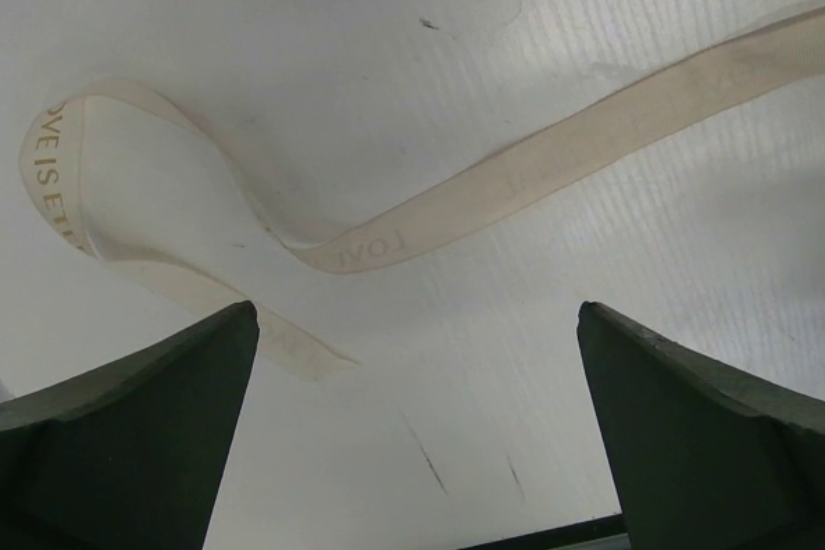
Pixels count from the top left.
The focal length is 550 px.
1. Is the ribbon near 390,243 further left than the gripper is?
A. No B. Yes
B
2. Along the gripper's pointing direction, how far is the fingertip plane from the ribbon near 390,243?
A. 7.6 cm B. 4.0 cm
A
